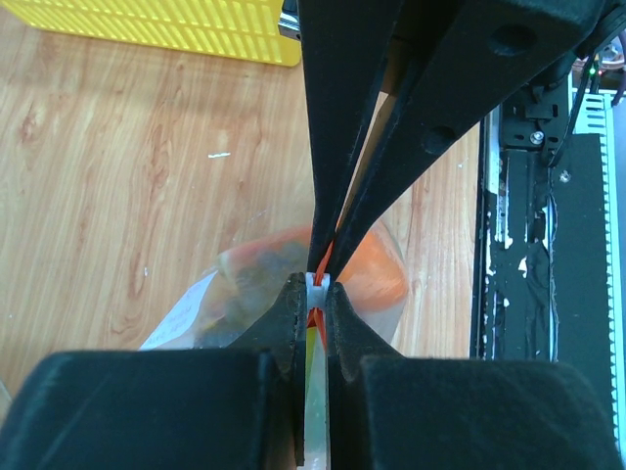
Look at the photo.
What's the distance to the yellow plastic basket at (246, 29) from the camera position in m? Approximately 0.393m.
